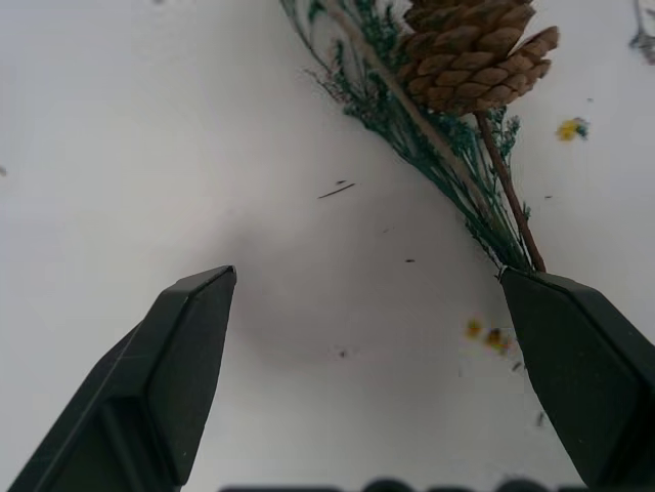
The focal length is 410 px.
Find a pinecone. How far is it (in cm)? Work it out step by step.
Location: (465, 69)
Opposite edges: (408, 57), (543, 57)
Span in the image = 543 − 408 = 135 px
Actual span ≈ 3.3 cm
Depth = focal length × actual span ÷ span in the image = 410 × 3.3 ÷ 135 = 10.0 cm
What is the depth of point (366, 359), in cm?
12.1
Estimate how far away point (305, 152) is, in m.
0.13
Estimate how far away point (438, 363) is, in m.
0.12
